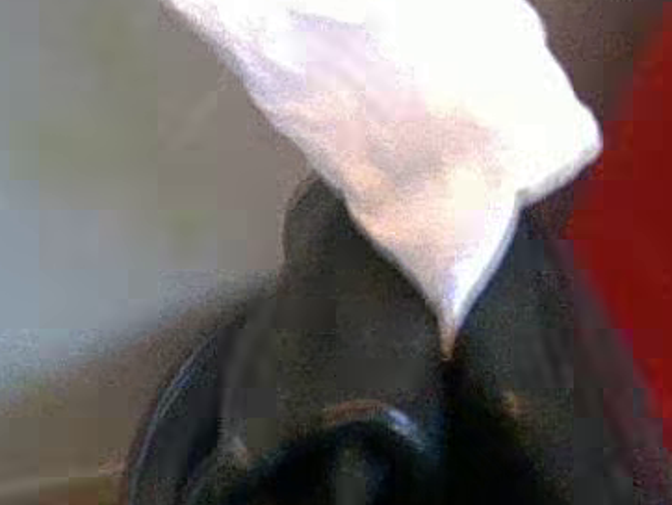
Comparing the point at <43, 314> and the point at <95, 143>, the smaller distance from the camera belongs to the point at <95, 143>.
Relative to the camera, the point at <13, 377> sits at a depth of 49cm.
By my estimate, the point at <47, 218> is 38cm from the camera.
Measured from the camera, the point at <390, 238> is 6cm away.
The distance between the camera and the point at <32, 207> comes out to 37cm.
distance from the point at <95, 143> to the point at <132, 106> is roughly 3cm
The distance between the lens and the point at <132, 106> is 34cm.
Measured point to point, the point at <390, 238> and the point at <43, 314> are 42cm apart.
